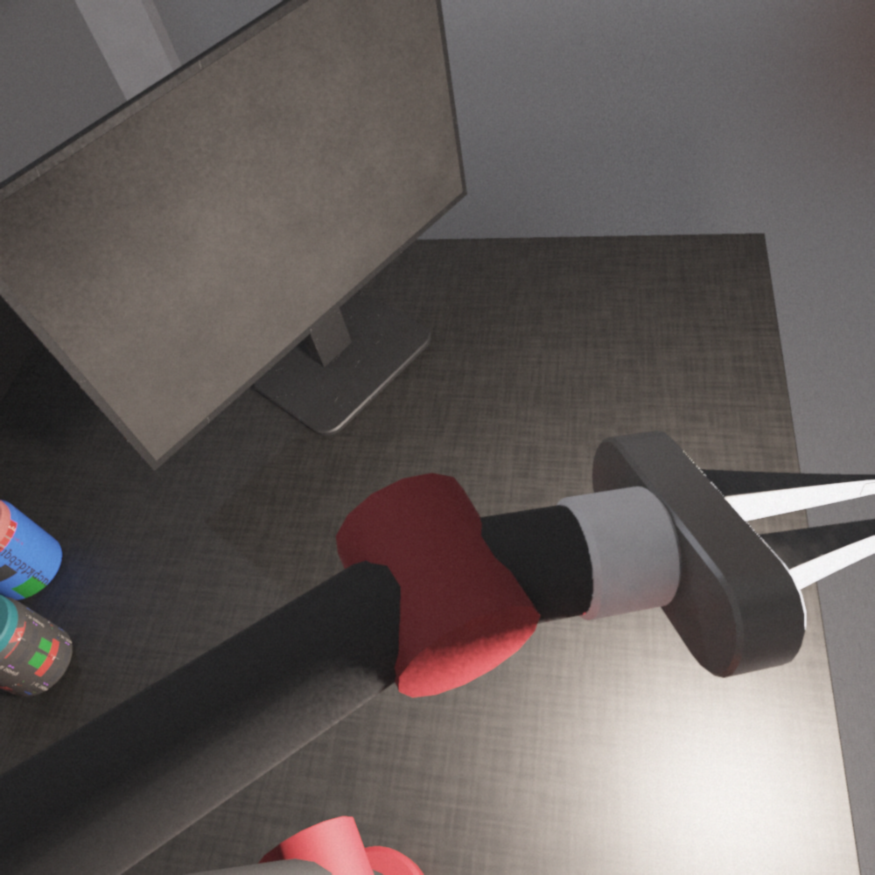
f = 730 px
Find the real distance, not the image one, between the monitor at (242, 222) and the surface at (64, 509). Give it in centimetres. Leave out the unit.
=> 46.0
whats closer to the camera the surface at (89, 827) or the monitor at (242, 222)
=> surface at (89, 827)
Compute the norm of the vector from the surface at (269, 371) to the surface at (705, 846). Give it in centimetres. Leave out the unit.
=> 75.4
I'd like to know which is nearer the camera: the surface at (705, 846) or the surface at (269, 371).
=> surface at (705, 846)
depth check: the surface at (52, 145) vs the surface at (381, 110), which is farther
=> surface at (52, 145)
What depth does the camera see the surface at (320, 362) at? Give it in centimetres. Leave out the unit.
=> 100.9
